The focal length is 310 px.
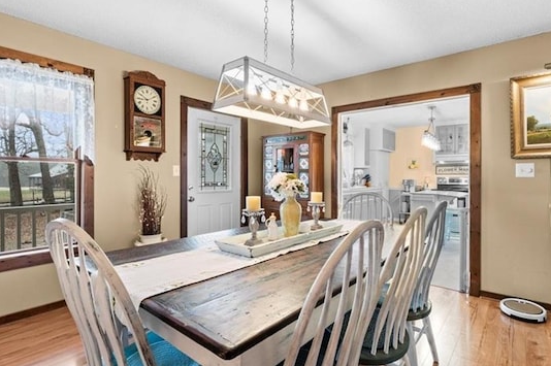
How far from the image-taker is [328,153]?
3.95 metres

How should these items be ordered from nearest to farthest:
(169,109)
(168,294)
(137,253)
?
1. (168,294)
2. (137,253)
3. (169,109)

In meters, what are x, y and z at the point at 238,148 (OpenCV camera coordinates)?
(-0.51, -0.48, 4.28)

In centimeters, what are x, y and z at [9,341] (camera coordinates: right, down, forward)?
(-184, 110, 218)

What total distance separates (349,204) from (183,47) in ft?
7.44

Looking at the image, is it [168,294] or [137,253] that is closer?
[168,294]

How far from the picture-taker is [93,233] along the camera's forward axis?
289 centimetres

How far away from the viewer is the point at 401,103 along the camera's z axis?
3.38 meters

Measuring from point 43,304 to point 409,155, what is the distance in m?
7.14

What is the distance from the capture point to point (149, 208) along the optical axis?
321 cm

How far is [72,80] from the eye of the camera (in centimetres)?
270

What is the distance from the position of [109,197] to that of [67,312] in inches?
40.7

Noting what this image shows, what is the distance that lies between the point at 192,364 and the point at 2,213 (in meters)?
2.35

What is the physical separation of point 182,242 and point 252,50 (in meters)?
2.00

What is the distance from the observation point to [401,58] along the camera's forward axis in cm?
312

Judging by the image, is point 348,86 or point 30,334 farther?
point 348,86

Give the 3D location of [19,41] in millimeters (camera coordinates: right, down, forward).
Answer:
(-2037, -1127, 2431)

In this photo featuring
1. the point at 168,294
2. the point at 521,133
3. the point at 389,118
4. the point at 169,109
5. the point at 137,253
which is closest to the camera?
the point at 168,294

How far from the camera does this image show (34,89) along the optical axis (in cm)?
251

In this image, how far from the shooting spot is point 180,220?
3613 millimetres

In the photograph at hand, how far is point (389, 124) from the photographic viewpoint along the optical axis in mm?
6810

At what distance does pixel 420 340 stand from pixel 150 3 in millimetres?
3064
